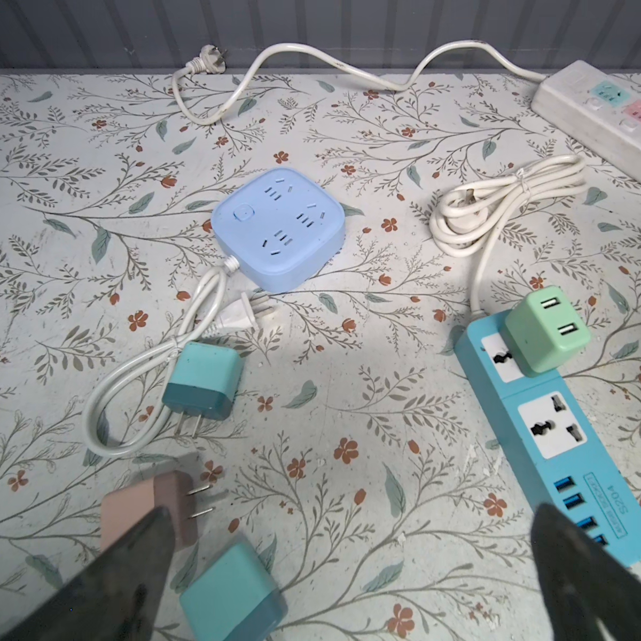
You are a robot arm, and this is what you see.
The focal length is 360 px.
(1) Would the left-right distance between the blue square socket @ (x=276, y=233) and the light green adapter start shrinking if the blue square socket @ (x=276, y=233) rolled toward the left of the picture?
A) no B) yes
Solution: A) no
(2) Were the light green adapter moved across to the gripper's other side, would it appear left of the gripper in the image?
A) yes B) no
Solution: A) yes
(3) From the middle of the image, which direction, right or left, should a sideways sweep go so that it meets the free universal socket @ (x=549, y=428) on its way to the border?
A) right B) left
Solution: A) right
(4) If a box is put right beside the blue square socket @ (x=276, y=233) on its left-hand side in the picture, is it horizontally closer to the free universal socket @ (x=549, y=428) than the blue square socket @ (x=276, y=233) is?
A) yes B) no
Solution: B) no
